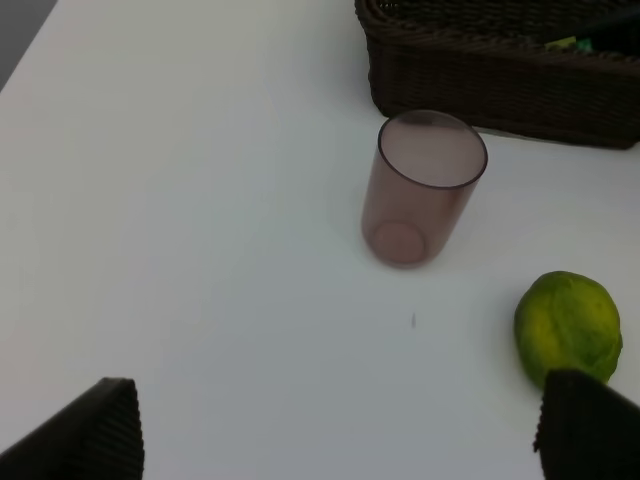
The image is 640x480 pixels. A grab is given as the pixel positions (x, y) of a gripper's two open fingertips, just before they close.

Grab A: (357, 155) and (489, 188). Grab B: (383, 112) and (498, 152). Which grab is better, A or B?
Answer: A

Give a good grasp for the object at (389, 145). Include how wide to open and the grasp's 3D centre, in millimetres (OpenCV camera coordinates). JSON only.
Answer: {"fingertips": [[355, 157], [489, 201]], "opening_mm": 90, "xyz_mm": [62, -42, 390]}

